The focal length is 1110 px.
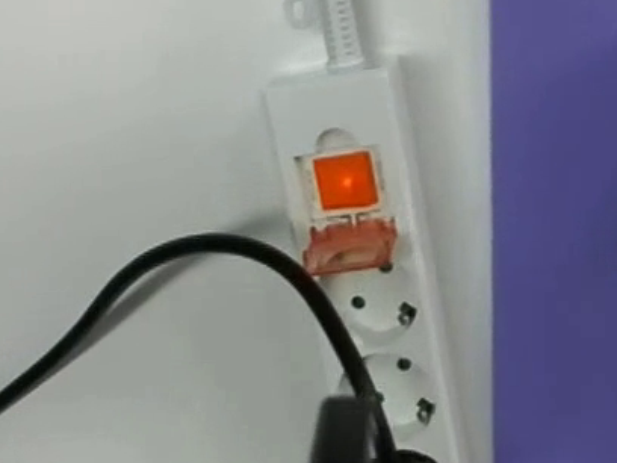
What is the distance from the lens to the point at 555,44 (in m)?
0.422

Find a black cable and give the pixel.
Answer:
(55, 356)

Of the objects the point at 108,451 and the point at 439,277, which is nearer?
the point at 439,277

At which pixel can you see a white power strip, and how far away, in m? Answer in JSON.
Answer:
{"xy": [331, 102], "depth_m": 0.404}

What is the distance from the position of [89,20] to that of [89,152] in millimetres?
52

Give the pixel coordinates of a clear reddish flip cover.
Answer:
[350, 245]

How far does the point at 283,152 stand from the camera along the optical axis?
16.27 inches

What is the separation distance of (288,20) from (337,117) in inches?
2.15

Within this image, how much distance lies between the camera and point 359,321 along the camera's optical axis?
42.9 centimetres

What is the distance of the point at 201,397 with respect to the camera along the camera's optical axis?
490mm

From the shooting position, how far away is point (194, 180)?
46.3 centimetres

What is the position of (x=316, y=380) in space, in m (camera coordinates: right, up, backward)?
(0.004, -0.065, -0.478)

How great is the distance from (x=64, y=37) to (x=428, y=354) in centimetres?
19.0

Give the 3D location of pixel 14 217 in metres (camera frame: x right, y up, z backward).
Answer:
(-0.122, 0.005, -0.480)

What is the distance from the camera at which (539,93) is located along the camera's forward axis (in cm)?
42.8

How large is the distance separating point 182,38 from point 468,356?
0.173 m

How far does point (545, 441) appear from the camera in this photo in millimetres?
467

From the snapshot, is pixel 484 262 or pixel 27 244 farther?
pixel 27 244

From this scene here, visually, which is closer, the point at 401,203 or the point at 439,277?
the point at 401,203

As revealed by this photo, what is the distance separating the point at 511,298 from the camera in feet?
1.485
